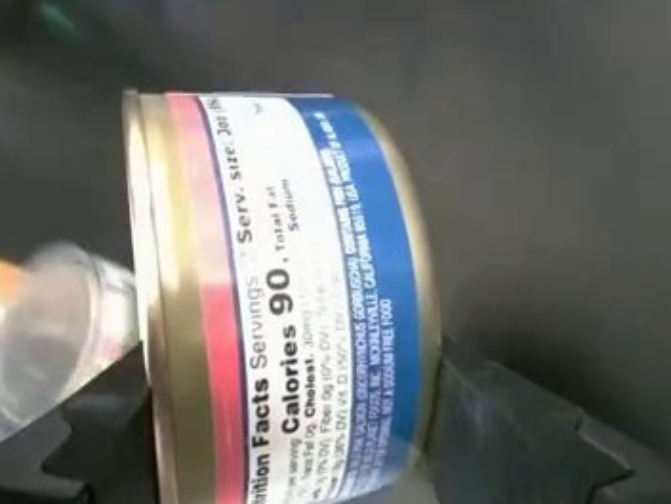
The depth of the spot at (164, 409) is 7 cm.
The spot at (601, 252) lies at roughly 18 cm from the camera.
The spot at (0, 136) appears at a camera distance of 42 cm.
